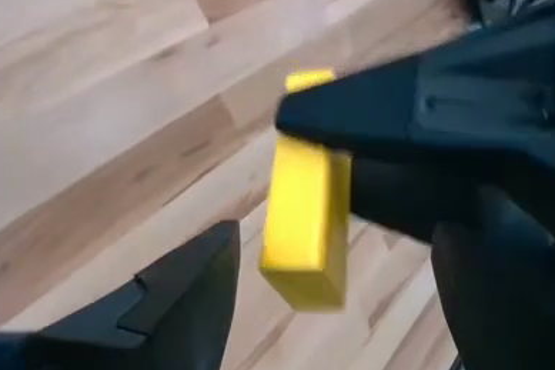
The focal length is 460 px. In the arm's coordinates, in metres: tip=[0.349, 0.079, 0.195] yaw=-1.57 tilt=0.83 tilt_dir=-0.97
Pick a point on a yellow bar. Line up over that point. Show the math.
Yellow bar: at (307, 225)
Going straight down, the gripper lands at: (333, 243)
Offset right in the picture ≈ -0.008 m
Offset up in the picture ≈ 0.005 m
Picture right, in the arm's axes = (cos(yaw), sin(yaw)) = (cos(-1.57), sin(-1.57)) = (0.001, -1.000)
Picture up, in the arm's axes = (-sin(yaw), cos(yaw)) = (1.000, 0.001)
Move = offset right * picture right + offset up * picture up = -0.008 * (0.001, -1.000) + 0.005 * (1.000, 0.001) = (0.005, 0.008) m
Target = tip + move = (0.349, 0.079) + (0.005, 0.008) = (0.354, 0.087) m
Distance to move = sqrt(0.005^2 + 0.008^2) = 0.009 m
Lined up to begin with (within 0.02 m)? 0.009 < 0.02, so yes
